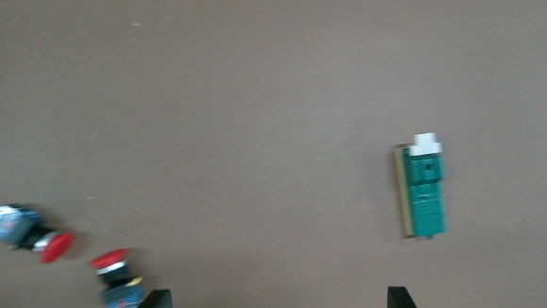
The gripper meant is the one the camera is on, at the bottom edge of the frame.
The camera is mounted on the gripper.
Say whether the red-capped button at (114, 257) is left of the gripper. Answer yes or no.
Yes
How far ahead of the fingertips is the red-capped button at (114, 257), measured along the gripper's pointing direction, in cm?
Roughly 24.8 cm
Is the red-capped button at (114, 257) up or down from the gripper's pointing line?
Down
